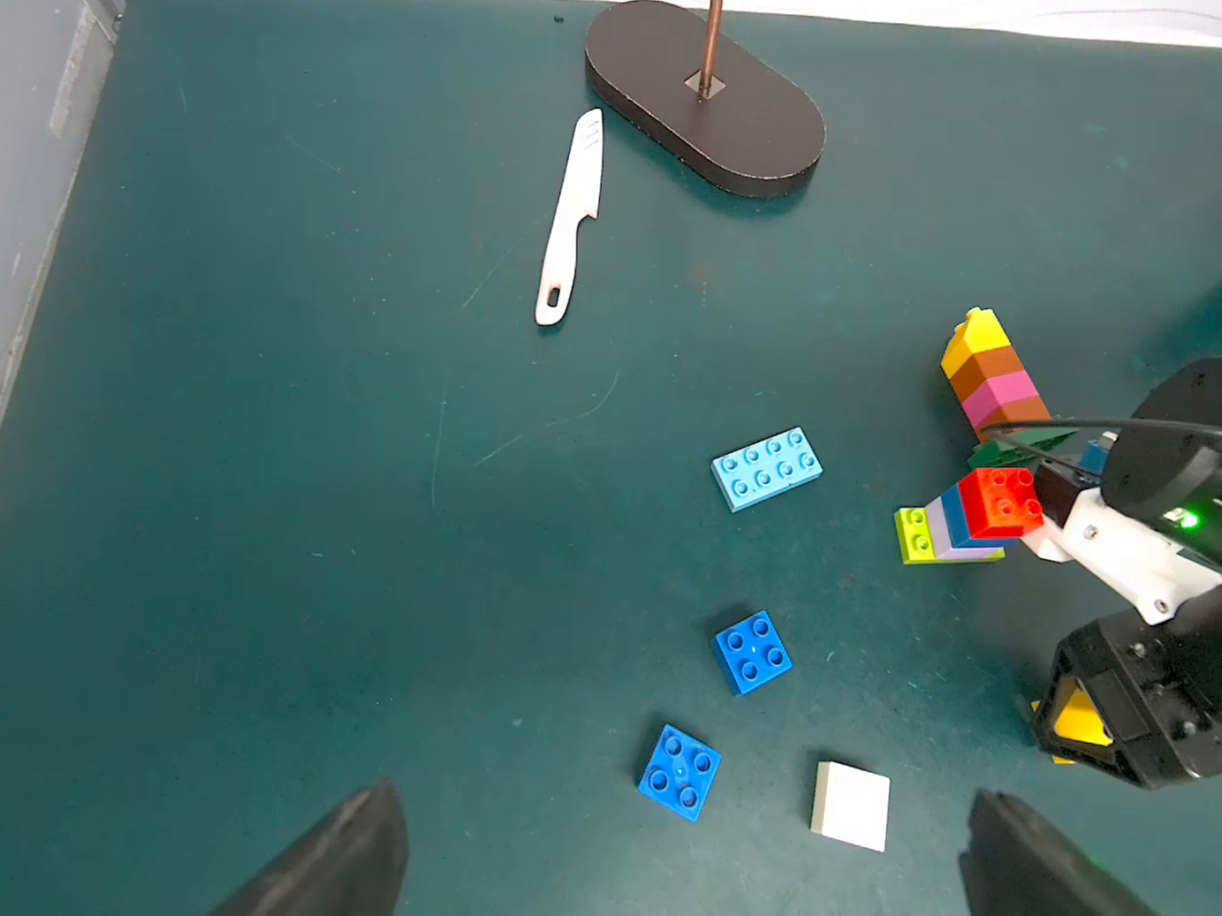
The segment joining the white brick near x=851, y=806 and the lime brick near x=913, y=533 has a length of fifteen centimetres.
The physical width of the white brick near x=851, y=806 comes out to four centimetres.
The lime brick near x=913, y=533 appears at a camera distance of thirty-six centimetres.
Seen from the camera, the blue brick near x=751, y=651 lies at a depth of thirty-two centimetres.
The white brick near x=851, y=806 has a depth from the camera of thirty centimetres.
